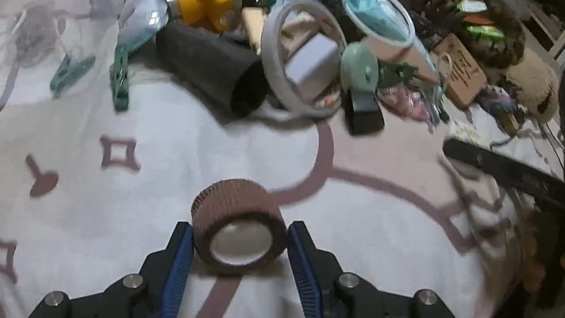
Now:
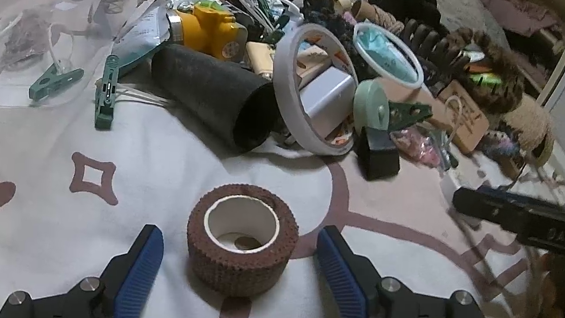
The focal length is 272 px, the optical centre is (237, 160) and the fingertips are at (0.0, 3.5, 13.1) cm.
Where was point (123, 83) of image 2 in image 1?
[133, 63]
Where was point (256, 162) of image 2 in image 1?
[253, 126]
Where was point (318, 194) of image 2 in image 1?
[305, 152]
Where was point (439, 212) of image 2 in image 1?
[421, 166]
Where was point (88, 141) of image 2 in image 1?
[111, 123]
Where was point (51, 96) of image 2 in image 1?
[70, 85]
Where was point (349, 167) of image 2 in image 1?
[336, 125]
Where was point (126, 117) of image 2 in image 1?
[139, 96]
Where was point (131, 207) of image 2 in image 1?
[153, 175]
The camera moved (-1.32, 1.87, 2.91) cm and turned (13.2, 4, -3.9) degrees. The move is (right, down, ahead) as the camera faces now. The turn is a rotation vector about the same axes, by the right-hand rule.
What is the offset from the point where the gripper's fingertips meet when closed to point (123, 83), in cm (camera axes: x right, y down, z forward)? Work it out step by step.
Same point in image 1: (133, 63)
Lens distortion: too large to triangulate
Depth by eye ≈ 18.4 cm
Right of the camera ≈ -8.5 cm
Down from the camera ≈ -5.7 cm
From the fingertips = (right, down, depth) − fingertips = (-8.5, -5.7, 18.4) − (0.0, 3.5, 13.1) = (-8.5, -9.2, 5.3) cm
Is that point where the fingertips would close? no
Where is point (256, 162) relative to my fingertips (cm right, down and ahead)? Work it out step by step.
Same point in image 1: (253, 126)
Lens distortion: small
Corrected for the turn = (253, 126) rotated by (-13.2, -4, 3.9) degrees = (234, 189)
Shift in y = 189 − 162 = 27 px
Pixels from centre = 189 − 160 = 29 px
Depth = (focal length × move down − pixels from centre × move ahead) / shift = (272 × 1.87 − 29 × 2.91) / 27 = (508.64 − 84.39) / 27 = 424.25 / 27 = 15.7 cm
Right of the camera = (x − centre x) × depth / focal length = (256 − 237) × 15.7 / 272 = 1.1 cm
Down from the camera = (y − centre y) × depth / focal length = (162 − 160) × 15.7 / 272 = 0.1 cm
From the fingertips = (right, down, depth) − fingertips = (1.1, 0.1, 15.7) − (0.0, 3.5, 13.1) = (1.1, -3.4, 2.6) cm
Is that point where the fingertips would close? no
